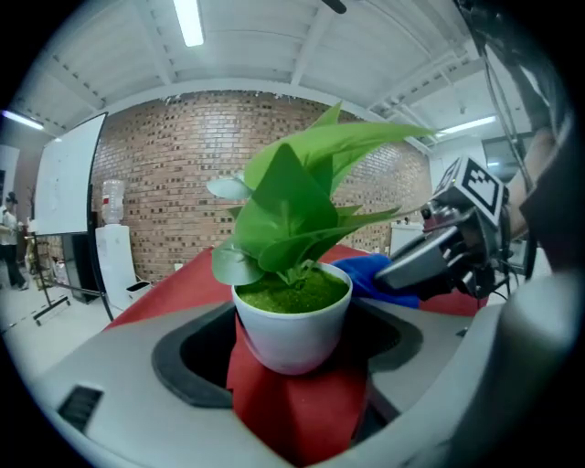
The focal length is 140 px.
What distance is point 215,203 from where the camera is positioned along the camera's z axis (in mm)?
1533

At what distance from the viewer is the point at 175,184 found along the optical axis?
4.476 ft

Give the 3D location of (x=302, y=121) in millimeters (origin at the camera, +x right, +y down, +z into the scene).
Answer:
(125, -1652, 1748)

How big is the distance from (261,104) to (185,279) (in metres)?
2.341

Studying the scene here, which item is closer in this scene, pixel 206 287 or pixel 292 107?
pixel 206 287

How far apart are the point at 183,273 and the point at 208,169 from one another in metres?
1.617

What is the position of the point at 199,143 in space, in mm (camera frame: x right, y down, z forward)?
(-1203, -1137, 1398)

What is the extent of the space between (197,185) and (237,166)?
53.6cm

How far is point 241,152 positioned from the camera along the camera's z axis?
1.563 meters

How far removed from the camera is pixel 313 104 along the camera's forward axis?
1778 millimetres

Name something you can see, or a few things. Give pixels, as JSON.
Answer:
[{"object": "pot", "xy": [293, 328]}]

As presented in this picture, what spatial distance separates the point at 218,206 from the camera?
5.069ft

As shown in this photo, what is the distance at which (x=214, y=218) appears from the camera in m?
1.545

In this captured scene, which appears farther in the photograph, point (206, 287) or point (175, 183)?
point (175, 183)

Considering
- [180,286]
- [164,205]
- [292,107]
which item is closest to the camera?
[180,286]

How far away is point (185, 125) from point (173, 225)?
4.446 ft

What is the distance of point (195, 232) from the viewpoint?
4.887 feet

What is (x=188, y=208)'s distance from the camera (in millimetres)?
1444
